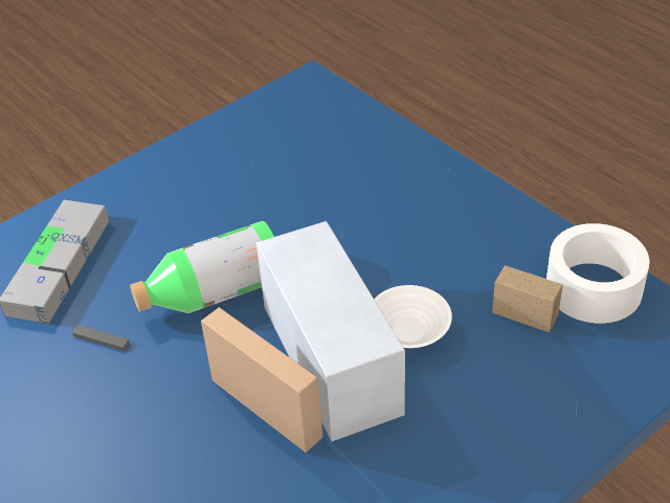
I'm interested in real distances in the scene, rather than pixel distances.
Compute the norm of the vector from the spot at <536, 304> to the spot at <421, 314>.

Approx. 122 mm.

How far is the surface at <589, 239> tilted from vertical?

Approx. 0°.

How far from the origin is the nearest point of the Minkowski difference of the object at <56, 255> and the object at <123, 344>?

Approx. 35 mm.

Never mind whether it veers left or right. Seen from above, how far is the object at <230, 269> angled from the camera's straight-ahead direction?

Approx. 68°.

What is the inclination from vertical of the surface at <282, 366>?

Approx. 90°.

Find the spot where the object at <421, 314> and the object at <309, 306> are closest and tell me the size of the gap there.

Approx. 7 mm.

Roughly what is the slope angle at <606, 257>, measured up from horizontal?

Approx. 90°.

